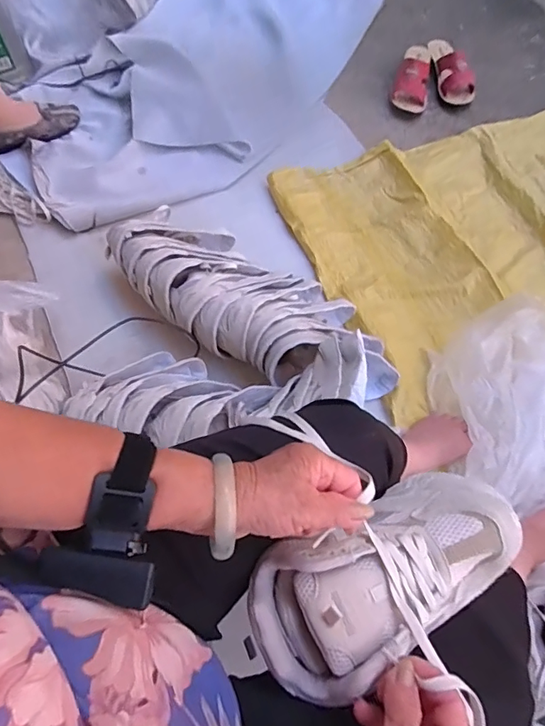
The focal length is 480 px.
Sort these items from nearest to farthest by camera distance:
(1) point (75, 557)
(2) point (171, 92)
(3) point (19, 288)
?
(1) point (75, 557) → (3) point (19, 288) → (2) point (171, 92)

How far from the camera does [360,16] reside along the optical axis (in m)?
1.328

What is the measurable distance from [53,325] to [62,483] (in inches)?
27.96

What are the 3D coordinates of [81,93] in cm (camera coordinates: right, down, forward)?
(-45.4, -64.2, 115.0)

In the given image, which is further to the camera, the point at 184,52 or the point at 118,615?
the point at 184,52

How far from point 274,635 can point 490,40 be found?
5.106 feet

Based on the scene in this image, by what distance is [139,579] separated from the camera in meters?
0.298

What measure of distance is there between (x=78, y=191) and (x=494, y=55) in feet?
3.722

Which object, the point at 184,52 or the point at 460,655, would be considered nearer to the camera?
the point at 460,655

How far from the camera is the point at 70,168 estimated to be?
1063 millimetres

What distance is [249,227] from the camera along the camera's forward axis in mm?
1010

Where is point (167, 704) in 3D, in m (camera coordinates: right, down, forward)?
(-0.064, 0.209, 0.295)

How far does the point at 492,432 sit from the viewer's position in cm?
73.3

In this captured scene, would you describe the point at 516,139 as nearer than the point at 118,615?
No

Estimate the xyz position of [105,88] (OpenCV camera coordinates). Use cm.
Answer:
(-39.9, -65.7, 115.1)

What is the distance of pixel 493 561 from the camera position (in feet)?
1.303

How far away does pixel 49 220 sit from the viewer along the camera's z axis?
1010 mm

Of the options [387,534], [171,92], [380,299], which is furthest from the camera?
[171,92]

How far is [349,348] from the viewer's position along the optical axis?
691 mm

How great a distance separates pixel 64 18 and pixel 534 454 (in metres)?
1.429

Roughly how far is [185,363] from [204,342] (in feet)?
0.176

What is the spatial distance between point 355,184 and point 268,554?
86.6 centimetres

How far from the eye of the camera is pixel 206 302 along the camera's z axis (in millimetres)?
789
